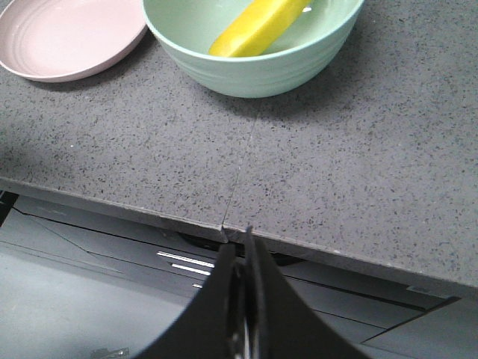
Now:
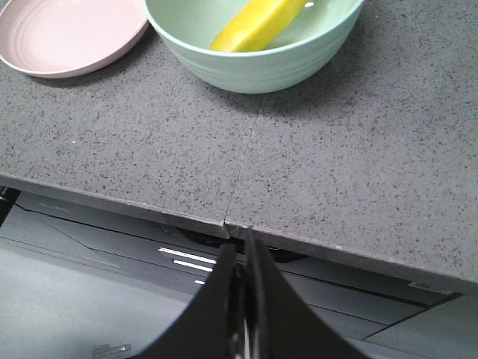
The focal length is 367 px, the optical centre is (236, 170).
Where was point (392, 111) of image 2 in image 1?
[389, 116]
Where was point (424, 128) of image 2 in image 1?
[421, 132]
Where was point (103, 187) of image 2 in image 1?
[101, 191]
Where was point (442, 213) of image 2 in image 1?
[440, 217]
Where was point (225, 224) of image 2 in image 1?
[223, 228]
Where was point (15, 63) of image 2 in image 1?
[14, 67]
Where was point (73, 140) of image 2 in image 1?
[71, 145]
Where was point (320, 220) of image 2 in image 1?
[317, 224]
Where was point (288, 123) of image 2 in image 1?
[286, 127]
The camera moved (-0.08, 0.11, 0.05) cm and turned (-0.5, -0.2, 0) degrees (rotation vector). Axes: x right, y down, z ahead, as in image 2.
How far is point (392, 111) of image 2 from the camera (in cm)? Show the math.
Match in image 1: (389, 116)
Lens distortion: small
With the camera's turn undone = (389, 116) rotated by (0.5, 0.2, 0) degrees = (391, 113)
Parallax in y = 113 − 111 = 2 px, too small to triangulate
Estimated depth ≈ 34.3 cm
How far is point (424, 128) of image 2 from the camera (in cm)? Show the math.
Match in image 1: (421, 132)
Lens distortion: small
With the camera's turn undone = (421, 132) rotated by (0.5, 0.2, 0) degrees = (423, 129)
Parallax in x = 423 − 424 = -1 px, too small to triangulate
Estimated depth ≈ 33.0 cm
